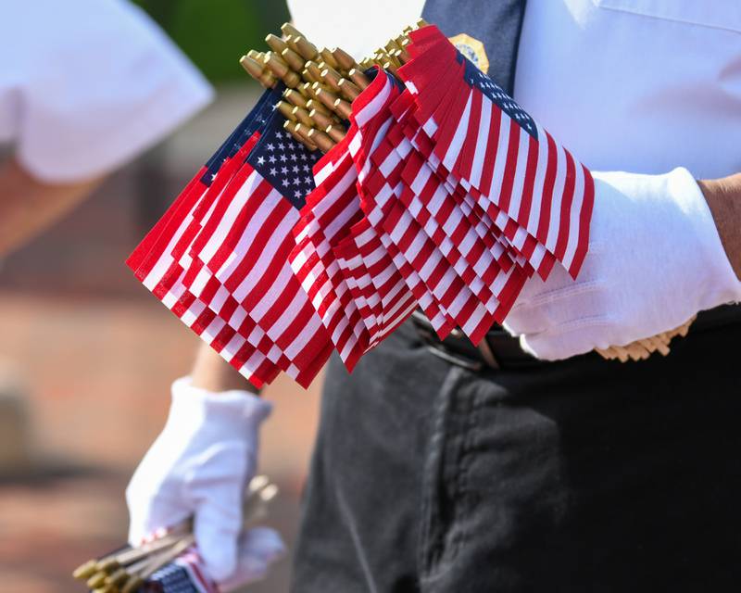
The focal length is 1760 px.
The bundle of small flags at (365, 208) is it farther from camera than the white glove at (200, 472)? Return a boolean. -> false
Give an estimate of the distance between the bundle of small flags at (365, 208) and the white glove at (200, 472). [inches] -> 17
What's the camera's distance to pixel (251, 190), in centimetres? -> 107
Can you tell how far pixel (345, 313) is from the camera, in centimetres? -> 107
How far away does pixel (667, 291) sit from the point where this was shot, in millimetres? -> 1084
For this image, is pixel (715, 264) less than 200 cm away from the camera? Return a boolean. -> true
